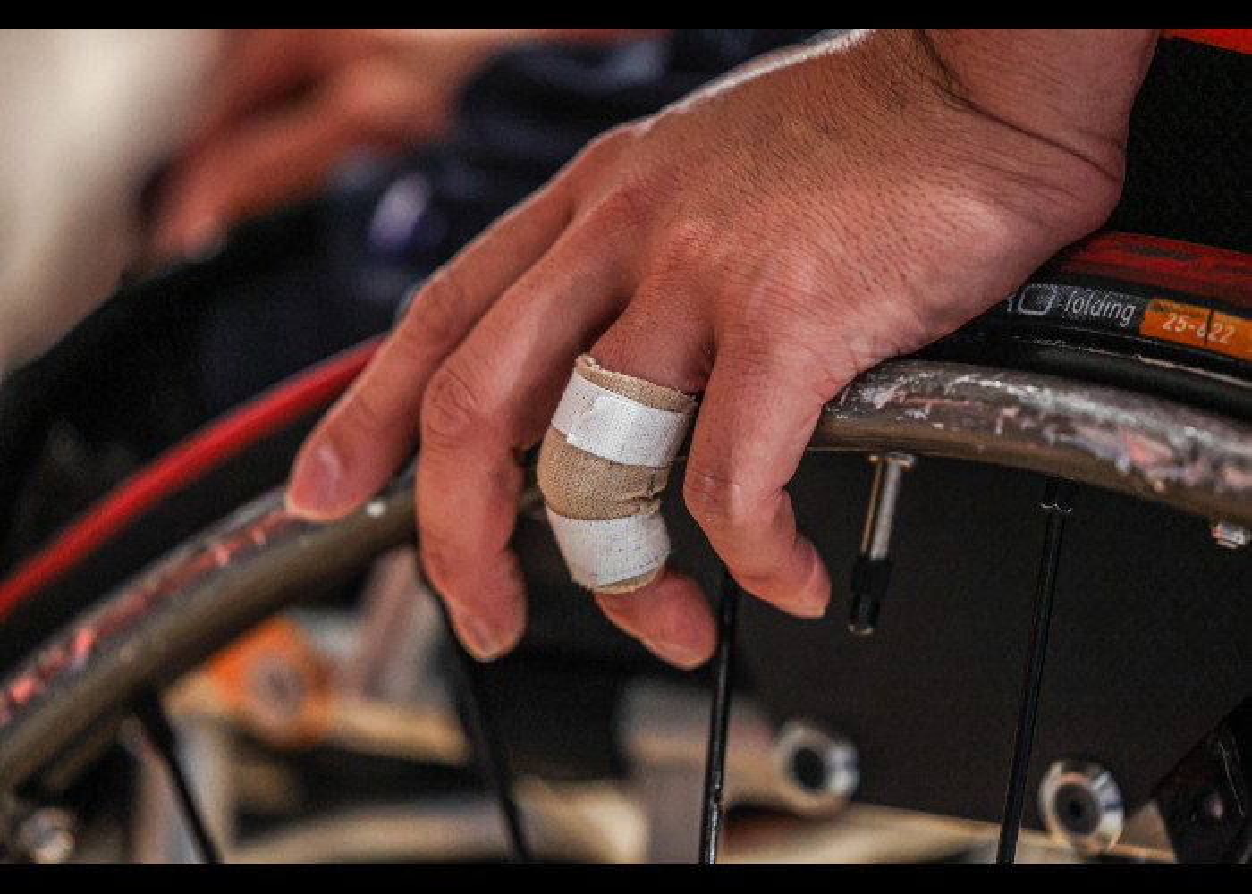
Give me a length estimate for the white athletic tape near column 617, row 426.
Probably 24 mm.

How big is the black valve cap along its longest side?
My estimate is 16 mm.

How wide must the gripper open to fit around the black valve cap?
Somewhere near 7 mm.

